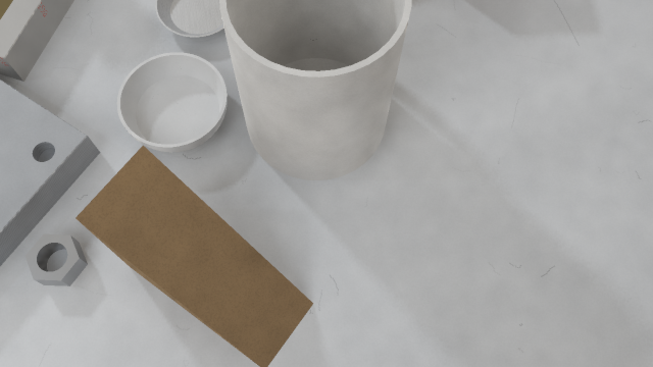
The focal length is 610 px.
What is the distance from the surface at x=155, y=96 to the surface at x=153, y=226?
126 millimeters
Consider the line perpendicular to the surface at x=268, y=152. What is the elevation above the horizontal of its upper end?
0°
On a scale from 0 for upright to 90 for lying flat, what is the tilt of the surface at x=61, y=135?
90°
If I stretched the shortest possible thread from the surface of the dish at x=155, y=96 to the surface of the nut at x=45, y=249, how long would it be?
65 millimeters
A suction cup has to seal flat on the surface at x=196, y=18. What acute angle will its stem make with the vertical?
0°
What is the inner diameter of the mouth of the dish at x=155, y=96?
62 millimeters
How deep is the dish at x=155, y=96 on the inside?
16 millimeters
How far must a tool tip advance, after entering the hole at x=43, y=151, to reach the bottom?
9 millimeters
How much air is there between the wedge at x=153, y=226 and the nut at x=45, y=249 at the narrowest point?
23 millimeters
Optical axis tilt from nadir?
22°
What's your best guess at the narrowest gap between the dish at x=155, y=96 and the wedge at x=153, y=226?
31 millimeters
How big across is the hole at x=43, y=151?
13 millimeters
